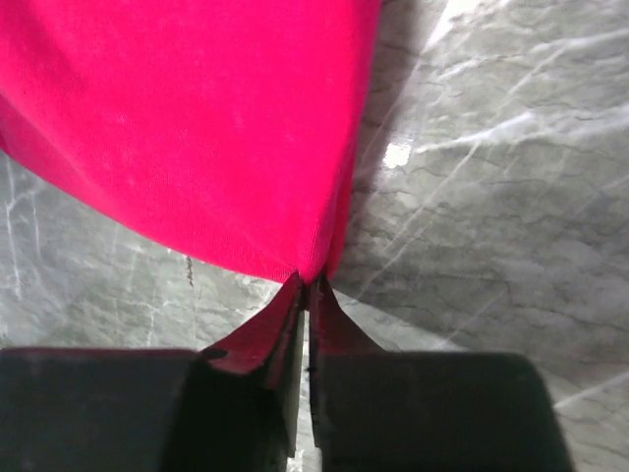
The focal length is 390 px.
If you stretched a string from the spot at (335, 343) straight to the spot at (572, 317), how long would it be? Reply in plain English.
Roughly 81 mm.
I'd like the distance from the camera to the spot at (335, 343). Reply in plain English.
Roughly 80 mm.
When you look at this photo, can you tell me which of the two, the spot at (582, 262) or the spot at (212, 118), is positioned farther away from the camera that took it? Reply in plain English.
Looks like the spot at (212, 118).
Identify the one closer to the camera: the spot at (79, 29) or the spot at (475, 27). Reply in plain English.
That's the spot at (475, 27).
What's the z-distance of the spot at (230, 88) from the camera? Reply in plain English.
127 mm, roughly.
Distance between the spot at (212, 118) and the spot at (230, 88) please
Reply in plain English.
Around 14 mm, point to point.
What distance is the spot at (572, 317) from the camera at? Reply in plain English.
The camera is 115 mm from the spot at (572, 317).
